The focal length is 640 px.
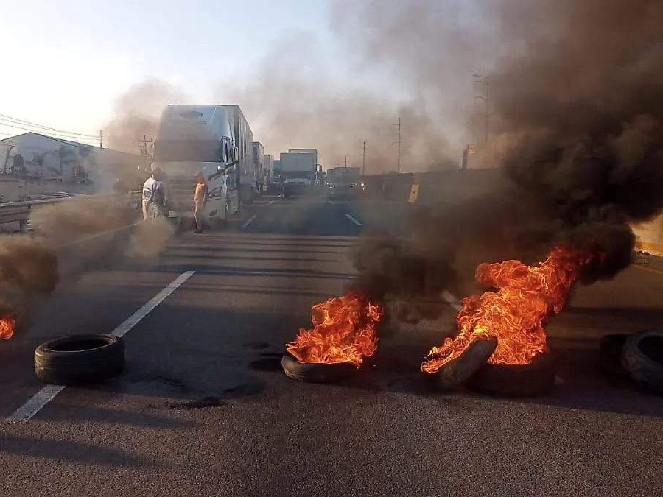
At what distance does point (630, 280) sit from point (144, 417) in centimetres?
959

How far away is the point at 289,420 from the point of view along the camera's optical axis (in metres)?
4.72

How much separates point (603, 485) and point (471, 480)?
0.75 meters

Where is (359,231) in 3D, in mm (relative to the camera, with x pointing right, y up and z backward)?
(872, 536, -20314)

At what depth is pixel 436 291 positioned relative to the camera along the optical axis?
7.30 m

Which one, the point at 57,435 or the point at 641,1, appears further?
the point at 641,1

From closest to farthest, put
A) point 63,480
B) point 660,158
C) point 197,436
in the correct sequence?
point 63,480, point 197,436, point 660,158

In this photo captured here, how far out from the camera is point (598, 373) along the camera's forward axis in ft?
19.5

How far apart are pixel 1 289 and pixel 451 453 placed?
5.21 m

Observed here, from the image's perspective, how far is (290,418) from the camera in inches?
187

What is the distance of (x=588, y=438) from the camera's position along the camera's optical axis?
175 inches

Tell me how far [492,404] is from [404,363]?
3.97 feet

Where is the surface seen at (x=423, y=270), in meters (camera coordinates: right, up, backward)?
(0.99, -0.24, -6.95)

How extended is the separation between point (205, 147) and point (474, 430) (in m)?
18.7

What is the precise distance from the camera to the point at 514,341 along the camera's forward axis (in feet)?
18.6

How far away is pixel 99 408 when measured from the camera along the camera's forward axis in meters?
4.92

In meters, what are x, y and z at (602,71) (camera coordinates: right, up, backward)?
(3.40, 2.23, -8.08)

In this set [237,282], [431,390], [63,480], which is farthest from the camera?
[237,282]

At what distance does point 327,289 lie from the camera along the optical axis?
1035 centimetres

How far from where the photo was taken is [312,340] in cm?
604

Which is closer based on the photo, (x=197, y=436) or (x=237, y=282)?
(x=197, y=436)

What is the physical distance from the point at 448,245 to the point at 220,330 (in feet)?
9.28

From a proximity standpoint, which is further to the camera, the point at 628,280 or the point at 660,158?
the point at 628,280
